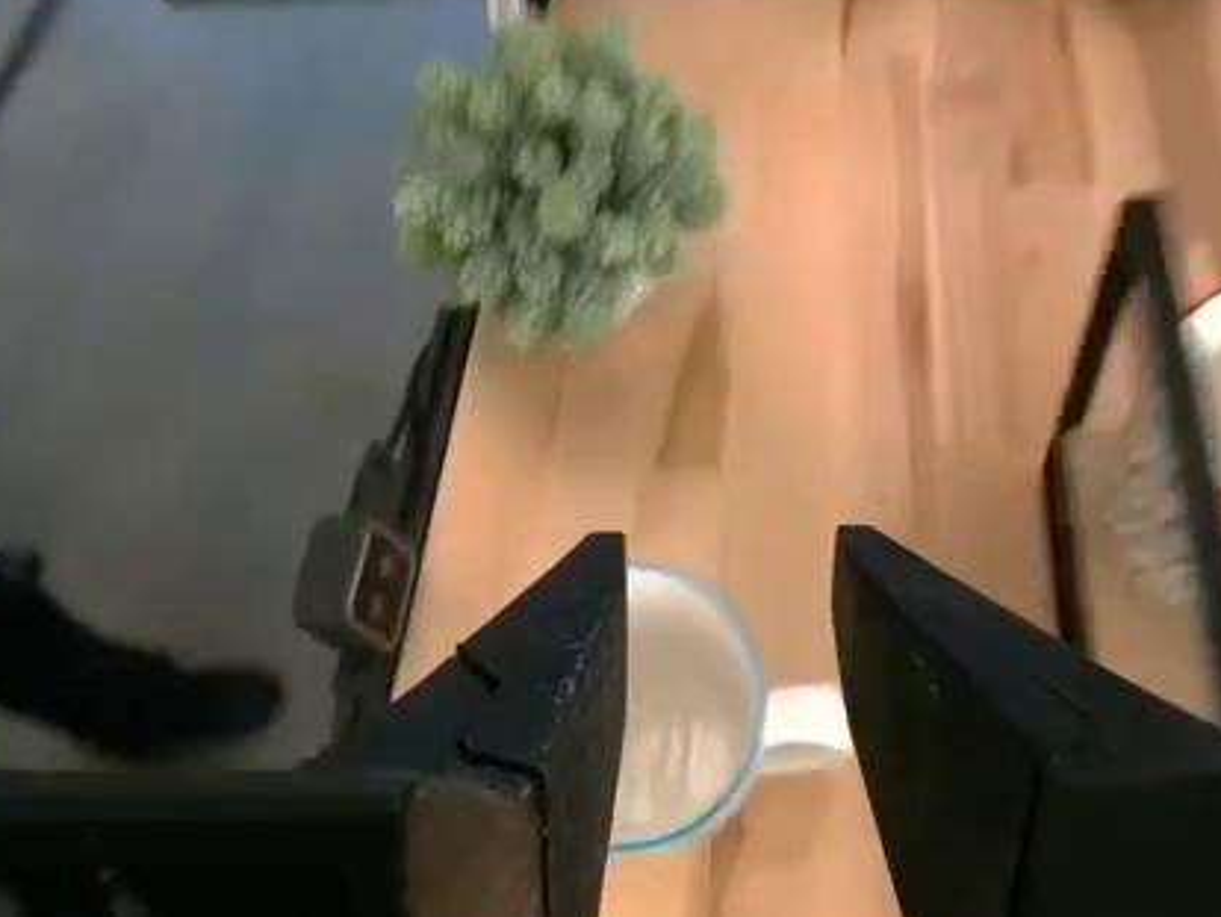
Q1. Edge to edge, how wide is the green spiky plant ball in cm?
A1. Around 12.7cm.

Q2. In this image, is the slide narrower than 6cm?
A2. I can't spot any slide.

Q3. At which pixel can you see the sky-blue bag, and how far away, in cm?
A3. I don't see any sky-blue bag in this image.

